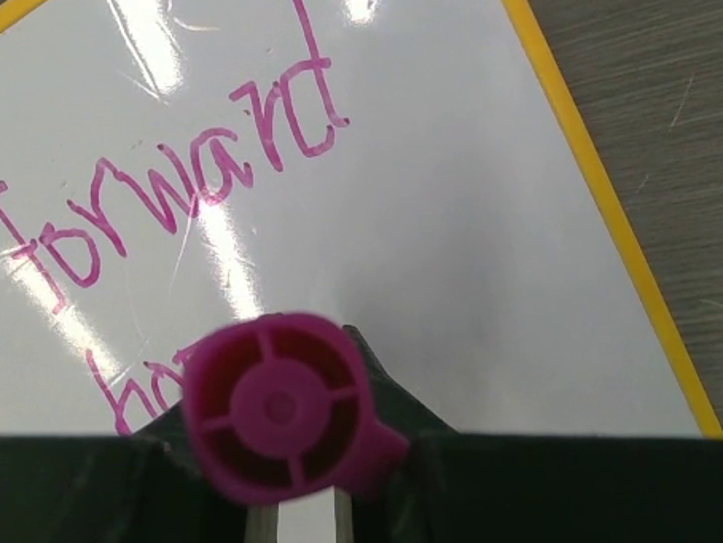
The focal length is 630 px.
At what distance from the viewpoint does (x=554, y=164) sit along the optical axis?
0.606 feet

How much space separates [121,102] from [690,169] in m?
0.241

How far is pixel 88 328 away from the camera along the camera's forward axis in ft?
0.694

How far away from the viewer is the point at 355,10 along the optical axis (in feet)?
0.565

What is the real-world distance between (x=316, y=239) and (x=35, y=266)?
0.097 metres

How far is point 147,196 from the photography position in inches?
7.58

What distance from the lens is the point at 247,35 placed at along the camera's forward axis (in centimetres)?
17.5

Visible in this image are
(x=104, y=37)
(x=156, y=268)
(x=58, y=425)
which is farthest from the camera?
(x=58, y=425)

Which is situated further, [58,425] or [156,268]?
[58,425]

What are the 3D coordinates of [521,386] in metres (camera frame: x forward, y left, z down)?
(0.211, -0.053, 0.038)

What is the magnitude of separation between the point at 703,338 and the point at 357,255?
160 millimetres

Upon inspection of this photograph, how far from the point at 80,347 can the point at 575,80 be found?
0.852 ft

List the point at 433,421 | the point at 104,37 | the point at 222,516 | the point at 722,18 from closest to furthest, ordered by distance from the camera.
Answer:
the point at 222,516 → the point at 433,421 → the point at 104,37 → the point at 722,18

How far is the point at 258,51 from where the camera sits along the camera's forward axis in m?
0.177

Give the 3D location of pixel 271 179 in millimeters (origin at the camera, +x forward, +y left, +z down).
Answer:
(189, 28, -28)

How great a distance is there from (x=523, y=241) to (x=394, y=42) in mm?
71

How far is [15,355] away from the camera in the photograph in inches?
8.49

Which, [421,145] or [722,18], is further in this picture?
[722,18]

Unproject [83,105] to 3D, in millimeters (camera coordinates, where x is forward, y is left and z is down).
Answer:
(183, 85, -50)

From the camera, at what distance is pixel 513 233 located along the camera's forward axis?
19.3 centimetres

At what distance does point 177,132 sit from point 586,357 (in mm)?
147

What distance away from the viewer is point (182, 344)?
0.211 meters

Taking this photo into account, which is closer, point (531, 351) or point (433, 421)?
point (433, 421)
